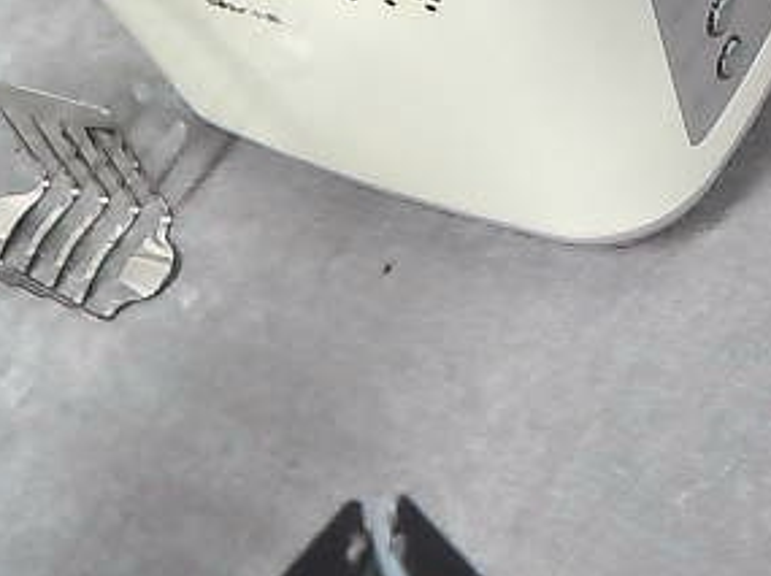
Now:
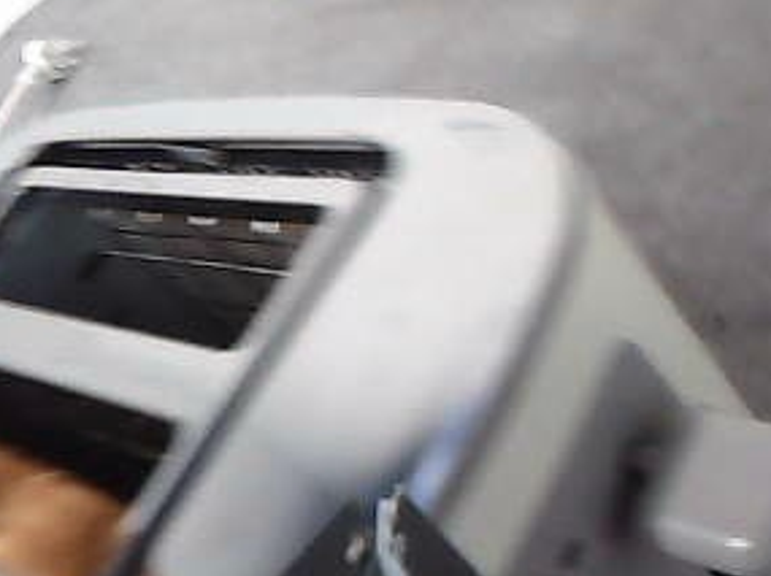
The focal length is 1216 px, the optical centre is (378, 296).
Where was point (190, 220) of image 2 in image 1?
out of view
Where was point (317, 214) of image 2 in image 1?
out of view
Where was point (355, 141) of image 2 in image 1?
out of view
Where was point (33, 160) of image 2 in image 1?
out of view
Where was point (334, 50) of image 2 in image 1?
out of view
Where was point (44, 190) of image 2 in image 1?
out of view
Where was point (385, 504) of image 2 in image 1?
on the gripper
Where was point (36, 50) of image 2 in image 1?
out of view
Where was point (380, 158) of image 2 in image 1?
out of view
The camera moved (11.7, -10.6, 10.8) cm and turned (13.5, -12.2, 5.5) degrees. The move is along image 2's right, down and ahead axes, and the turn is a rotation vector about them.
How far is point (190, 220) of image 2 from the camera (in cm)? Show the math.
Match in image 1: out of view, so can't triangulate
Depth by eye ≈ 29.0 cm
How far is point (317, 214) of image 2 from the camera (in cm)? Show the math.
Match in image 1: out of view, so can't triangulate
Depth by eye ≈ 25.0 cm
